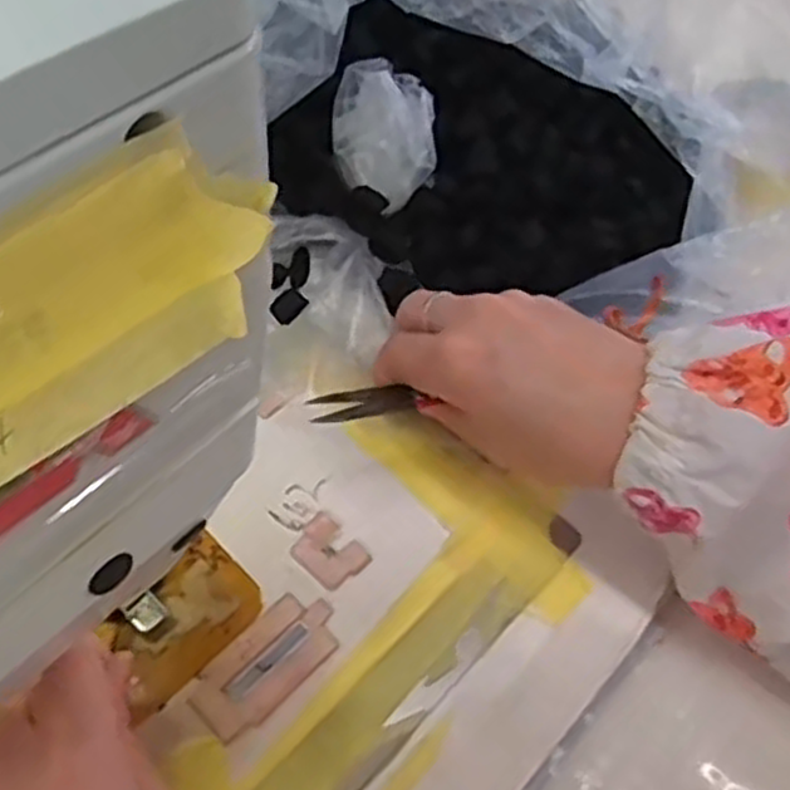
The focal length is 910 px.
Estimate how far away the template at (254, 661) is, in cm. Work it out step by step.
Opposite edges: (205, 723), (330, 606)
True span ≈ 6.0 cm
Span in the image = sqrt((330 - 205)^2 + (723 - 606)^2) = 171 px
Distance = focal length * true span / span in the image = 910 * 6.0 / 171 = 31.9 cm
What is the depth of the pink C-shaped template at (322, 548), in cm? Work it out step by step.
Opposite edges: (305, 525), (357, 574)
True span ≈ 2.7 cm
Span in the image = sqrt((357 - 305)^2 + (574 - 525)^2) = 71 px
Distance = focal length * true span / span in the image = 910 * 2.7 / 71 = 34.6 cm
